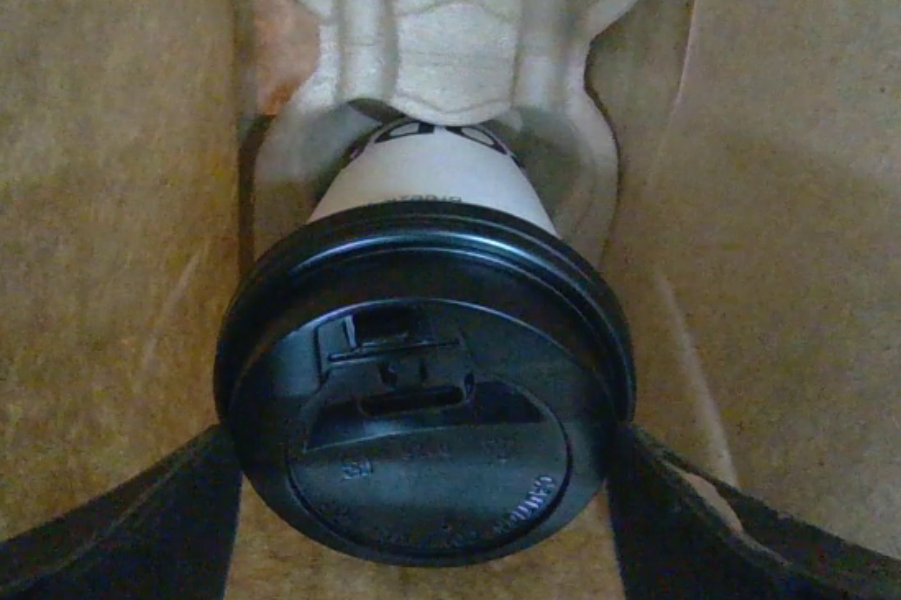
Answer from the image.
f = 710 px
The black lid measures 8 cm across.
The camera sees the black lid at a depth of 13 cm.
